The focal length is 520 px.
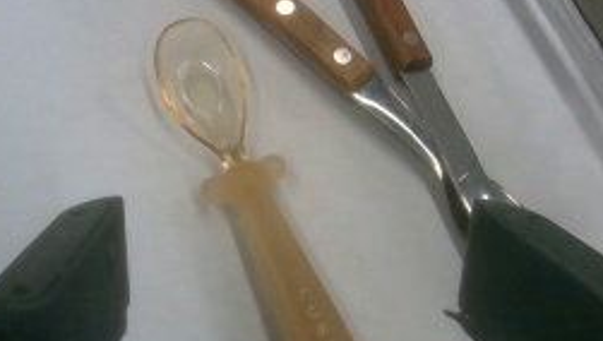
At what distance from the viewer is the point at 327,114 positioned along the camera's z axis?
0.183m

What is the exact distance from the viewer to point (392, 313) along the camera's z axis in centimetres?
16.2

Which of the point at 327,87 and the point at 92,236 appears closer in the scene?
the point at 92,236

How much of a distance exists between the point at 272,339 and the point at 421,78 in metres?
0.100

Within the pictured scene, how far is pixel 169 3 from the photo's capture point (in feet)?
0.621

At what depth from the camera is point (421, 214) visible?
0.175 meters

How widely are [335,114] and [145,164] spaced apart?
0.219 feet

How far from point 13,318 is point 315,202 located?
11.8 cm

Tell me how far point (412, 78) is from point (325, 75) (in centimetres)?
2.9

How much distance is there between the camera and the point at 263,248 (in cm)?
15.4

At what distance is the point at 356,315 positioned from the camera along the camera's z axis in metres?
0.160

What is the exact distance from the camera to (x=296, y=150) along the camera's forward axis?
0.177 meters

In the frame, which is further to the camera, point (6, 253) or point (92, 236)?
point (6, 253)

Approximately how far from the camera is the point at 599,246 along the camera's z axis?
181 mm

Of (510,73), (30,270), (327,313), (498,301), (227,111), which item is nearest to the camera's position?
(30,270)

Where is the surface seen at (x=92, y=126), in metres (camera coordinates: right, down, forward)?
(-0.069, -0.015, 0.168)

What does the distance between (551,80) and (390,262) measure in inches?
3.72

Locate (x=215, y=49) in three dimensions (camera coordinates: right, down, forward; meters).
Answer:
(-0.031, -0.043, 0.185)

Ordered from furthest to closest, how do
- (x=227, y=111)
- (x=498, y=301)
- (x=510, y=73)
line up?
(x=510, y=73)
(x=227, y=111)
(x=498, y=301)

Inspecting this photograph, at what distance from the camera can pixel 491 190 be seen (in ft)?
0.576

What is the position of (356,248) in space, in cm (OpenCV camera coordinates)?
(1.7, 2.5, 16.8)

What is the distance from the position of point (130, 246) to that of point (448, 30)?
0.456 feet

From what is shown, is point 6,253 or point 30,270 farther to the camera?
point 6,253
